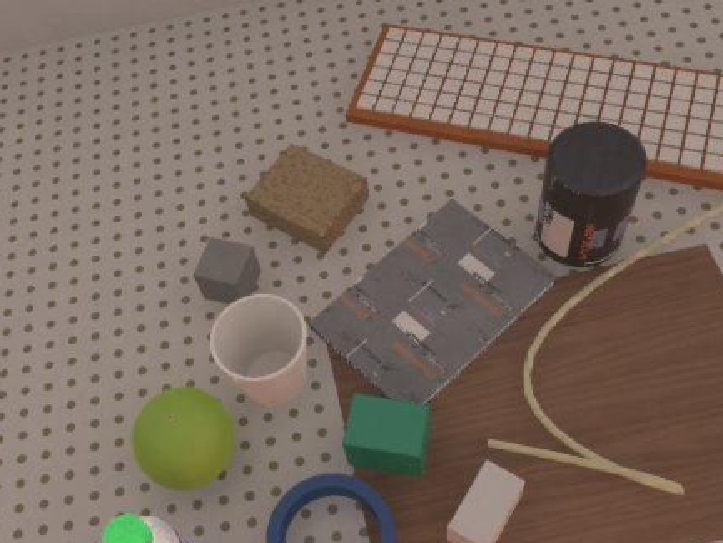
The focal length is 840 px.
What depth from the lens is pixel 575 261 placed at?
734 mm

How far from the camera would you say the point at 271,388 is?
2.136 feet

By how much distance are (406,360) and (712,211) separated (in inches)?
11.79

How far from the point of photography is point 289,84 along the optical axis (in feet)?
2.926

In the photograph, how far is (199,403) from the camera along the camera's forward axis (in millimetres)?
632

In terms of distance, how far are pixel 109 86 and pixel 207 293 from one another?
12.23 inches

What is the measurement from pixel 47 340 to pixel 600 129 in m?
0.510

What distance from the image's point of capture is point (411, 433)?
0.623m

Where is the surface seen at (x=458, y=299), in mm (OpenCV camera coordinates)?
(82, 25, 724)

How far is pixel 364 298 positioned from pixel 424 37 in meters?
0.311

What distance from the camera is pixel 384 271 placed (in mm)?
745

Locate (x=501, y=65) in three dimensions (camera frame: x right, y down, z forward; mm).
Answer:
(138, -203, 855)

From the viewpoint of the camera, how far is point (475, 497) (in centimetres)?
60.9

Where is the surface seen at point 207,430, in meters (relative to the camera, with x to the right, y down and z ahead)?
(-0.115, 0.119, 0.622)

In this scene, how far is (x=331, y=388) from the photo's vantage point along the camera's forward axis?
704 mm

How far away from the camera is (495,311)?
71.6 centimetres
